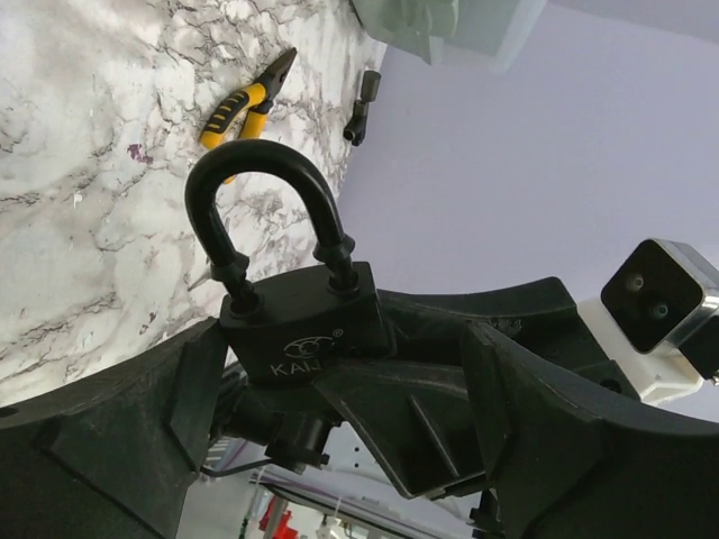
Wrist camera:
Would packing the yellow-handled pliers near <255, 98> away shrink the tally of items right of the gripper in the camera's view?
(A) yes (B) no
(B) no
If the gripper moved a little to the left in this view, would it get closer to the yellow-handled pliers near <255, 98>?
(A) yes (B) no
(A) yes
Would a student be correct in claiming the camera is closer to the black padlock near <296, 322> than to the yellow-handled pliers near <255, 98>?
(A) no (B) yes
(B) yes
